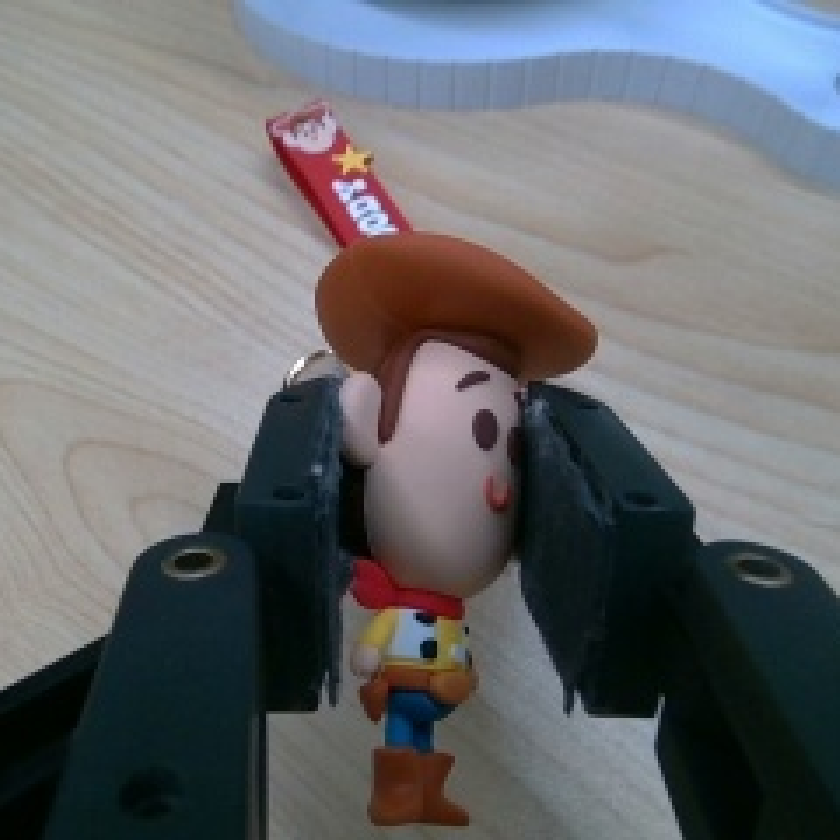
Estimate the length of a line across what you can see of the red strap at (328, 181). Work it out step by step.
Actual size ≈ 2.0 cm
Endpoints: (305, 198), (368, 154)
Size in the image = √((368 − 305)² + (198 − 154)²) = 77 px
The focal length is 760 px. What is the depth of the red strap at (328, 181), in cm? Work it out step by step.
Depth = focal length × actual size / size in the image = 760 × 2.0 / 77 = 19.7 cm
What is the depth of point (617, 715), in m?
0.081
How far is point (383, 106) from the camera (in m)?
0.229
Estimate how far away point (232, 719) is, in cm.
5.3
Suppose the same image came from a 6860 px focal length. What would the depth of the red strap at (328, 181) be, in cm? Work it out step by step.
Depth = focal length × actual size / size in the image = 6860 × 2.0 / 77 = 178.2 cm
